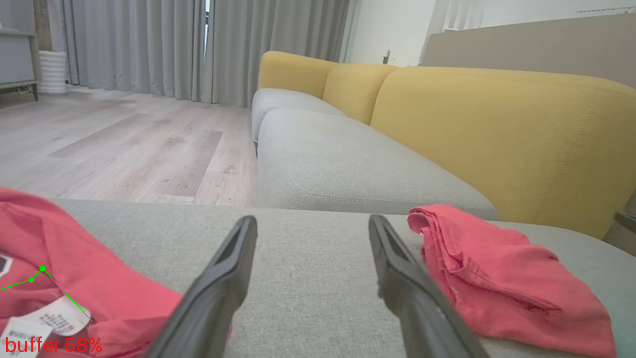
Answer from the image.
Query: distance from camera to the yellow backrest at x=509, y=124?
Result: Approx. 0.79 meters.
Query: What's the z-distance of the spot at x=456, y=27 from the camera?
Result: Approx. 1.78 meters.
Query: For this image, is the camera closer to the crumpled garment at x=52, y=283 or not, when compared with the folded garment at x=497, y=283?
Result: Yep.
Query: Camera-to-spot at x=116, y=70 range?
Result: Approx. 3.09 meters.
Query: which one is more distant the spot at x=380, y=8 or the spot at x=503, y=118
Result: The spot at x=380, y=8.
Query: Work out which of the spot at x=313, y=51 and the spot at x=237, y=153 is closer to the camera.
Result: The spot at x=237, y=153.
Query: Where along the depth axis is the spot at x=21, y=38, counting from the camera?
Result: Approx. 1.91 meters.
